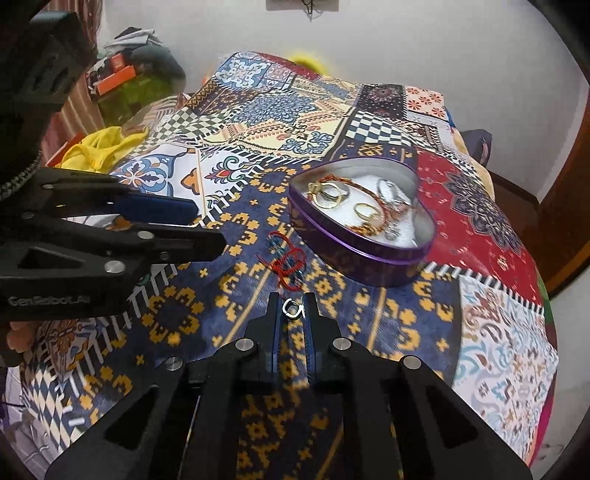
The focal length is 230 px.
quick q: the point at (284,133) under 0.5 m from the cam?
Yes.
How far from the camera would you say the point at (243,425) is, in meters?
0.080 m.
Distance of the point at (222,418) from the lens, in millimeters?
45 mm.
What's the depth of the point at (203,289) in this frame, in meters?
0.135 m.
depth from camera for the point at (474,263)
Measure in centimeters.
12.5 cm.
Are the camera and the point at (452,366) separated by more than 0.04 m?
Yes.
